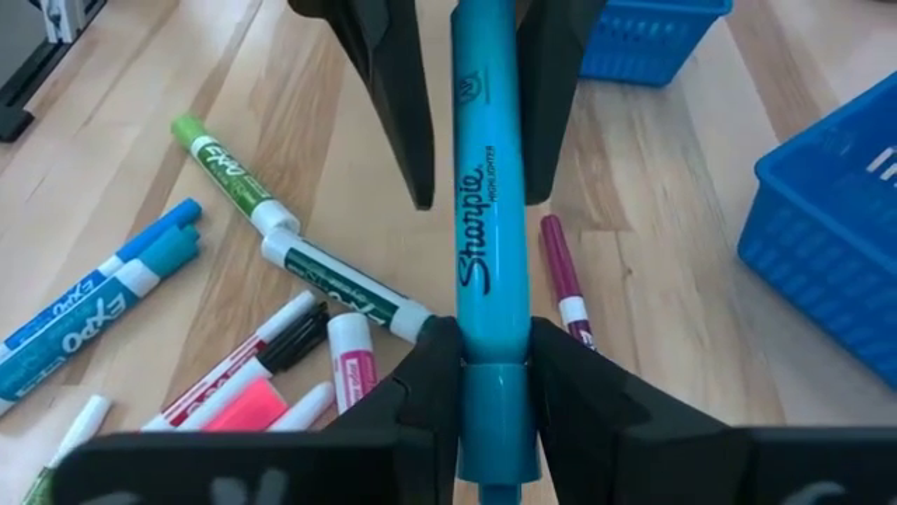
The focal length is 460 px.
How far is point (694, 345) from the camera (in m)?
0.20
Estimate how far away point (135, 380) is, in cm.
20.7
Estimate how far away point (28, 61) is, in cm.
34.5
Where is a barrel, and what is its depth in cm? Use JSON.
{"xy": [489, 349], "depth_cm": 9.3}
